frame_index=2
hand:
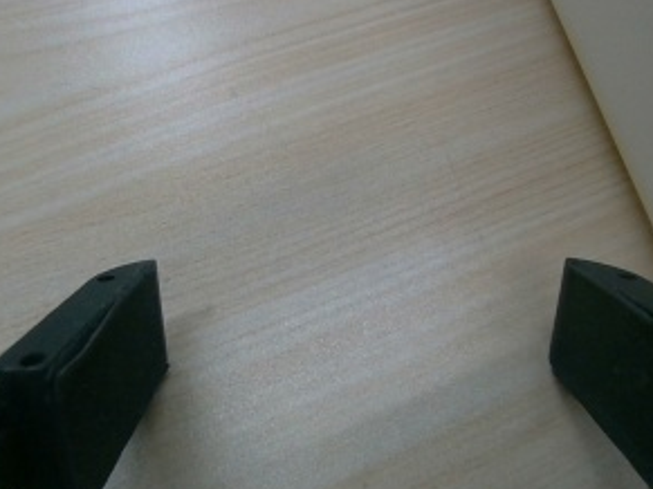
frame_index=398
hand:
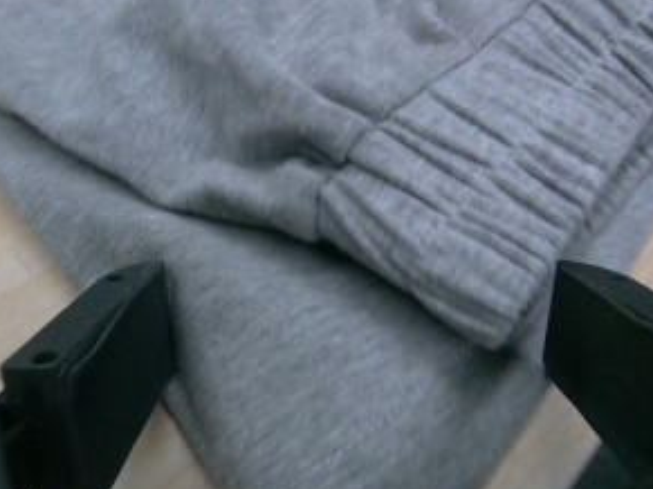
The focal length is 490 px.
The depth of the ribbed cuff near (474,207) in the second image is 0.094 m.
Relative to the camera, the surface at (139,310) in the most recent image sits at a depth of 0.079 m.
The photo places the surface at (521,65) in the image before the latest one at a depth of 0.147 m.
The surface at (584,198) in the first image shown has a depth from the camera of 0.132 m.
